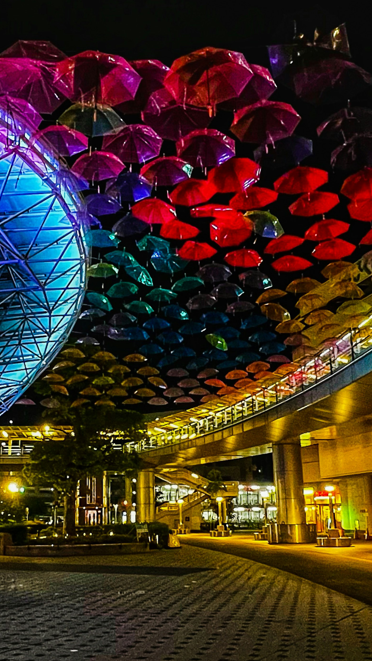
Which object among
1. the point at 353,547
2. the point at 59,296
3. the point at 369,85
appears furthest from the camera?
the point at 353,547

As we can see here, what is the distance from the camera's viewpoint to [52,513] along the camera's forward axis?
7405cm

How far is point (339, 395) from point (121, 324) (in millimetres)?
10406

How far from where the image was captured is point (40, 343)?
29597mm

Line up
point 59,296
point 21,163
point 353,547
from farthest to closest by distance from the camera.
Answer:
point 353,547 > point 59,296 > point 21,163

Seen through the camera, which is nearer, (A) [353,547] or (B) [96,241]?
(B) [96,241]

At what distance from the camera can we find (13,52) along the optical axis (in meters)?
11.2

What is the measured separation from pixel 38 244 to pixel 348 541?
28289 mm

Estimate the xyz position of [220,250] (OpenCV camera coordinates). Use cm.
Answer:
(108, -258, 2127)

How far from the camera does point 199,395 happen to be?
1720 inches

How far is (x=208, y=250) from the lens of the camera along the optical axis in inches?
751

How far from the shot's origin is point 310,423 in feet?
128

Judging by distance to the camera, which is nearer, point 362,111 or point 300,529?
point 362,111

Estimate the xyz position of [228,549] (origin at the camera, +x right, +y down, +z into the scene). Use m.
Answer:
(2.52, 13.44, 38.41)

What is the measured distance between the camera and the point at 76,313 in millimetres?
25942

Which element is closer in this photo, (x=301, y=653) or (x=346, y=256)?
(x=301, y=653)

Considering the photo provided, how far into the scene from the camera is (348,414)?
115 ft

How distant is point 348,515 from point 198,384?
68.8ft

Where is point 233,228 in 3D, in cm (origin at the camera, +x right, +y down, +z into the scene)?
(124, -272, 1751)

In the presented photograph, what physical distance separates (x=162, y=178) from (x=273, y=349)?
2193 cm

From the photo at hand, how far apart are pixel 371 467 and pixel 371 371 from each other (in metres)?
23.6

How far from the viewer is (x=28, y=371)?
32016 mm

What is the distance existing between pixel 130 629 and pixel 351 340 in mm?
16920
